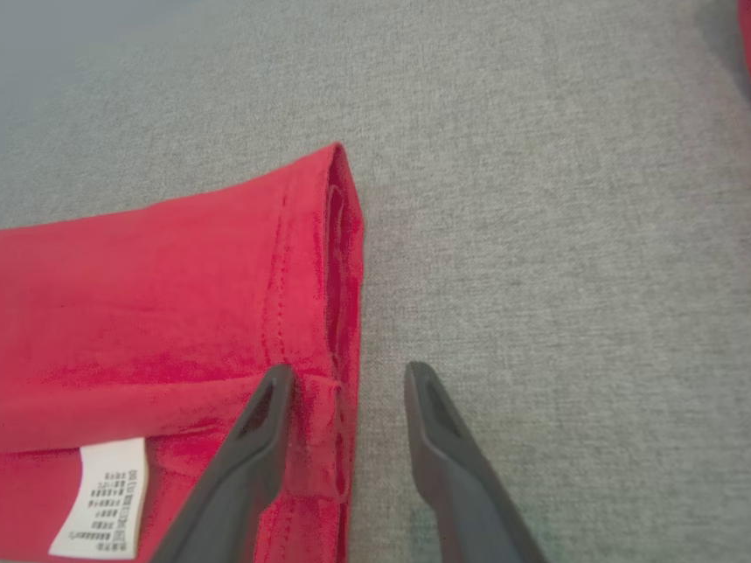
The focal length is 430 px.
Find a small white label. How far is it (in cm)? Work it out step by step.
Position in the image: (98, 535)
Endpoints: (91, 557), (109, 443)
Size in pixels = √((109 − 91)² + (557 − 443)²) = 115 px
Physical size ≈ 3.2 cm
Distance from the camera = focal length × physical size ÷ size in pixels = 430 × 3.2 ÷ 115 = 12.0 cm
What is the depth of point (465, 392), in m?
0.11
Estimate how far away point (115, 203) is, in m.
0.18
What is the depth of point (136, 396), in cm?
12.6
